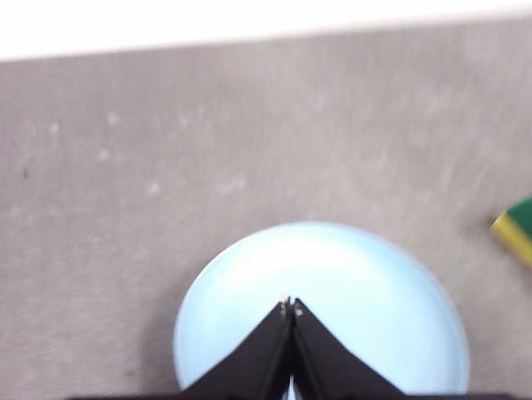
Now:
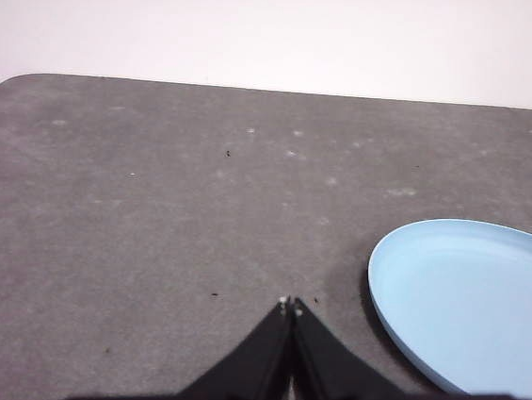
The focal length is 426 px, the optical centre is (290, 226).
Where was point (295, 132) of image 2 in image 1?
[110, 118]
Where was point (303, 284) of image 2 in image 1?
[116, 354]
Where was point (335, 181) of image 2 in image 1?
[158, 187]
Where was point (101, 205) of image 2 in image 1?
out of view
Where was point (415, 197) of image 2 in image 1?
[246, 189]
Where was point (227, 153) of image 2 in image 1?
[24, 173]
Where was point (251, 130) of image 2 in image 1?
[55, 127]
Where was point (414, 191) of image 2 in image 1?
[245, 180]
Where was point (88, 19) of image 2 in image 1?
out of view
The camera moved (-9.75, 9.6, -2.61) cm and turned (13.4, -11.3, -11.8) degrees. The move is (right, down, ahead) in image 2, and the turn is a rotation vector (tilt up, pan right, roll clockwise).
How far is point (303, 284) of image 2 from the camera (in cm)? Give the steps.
In image 1: (116, 354)
Lens distortion: small
With the camera's turn undone = (116, 354) rotated by (-13.4, 11.3, 11.8) degrees = (164, 427)
Shift in y = 427 - 284 = 143 px
Pixels from centre = 427 - 226 = 201 px
Depth = (focal length * move down - pixels from centre * move ahead) / shift = (426 * 9.6 - 201 * (-2.61)) / 143 = (4089.6 - (-524.61)) / 143 = 4614.21 / 143 = 32.3 cm
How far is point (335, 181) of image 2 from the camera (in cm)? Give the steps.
In image 1: (158, 187)
Lens distortion: small
With the camera's turn undone = (158, 187) rotated by (-13.4, 11.3, 11.8) degrees = (246, 270)
Shift in x = 246 - 335 = -89 px
Pixels from centre = 246 - 290 = -44 px
Depth = (focal length * move right - pixels from centre * move ahead) / shift = (426 * (-9.75) - (-44) * (-2.61)) / (-89) = (-4153.5 - 114.84) / (-89) = -4268.34 / (-89) = 48.0 cm
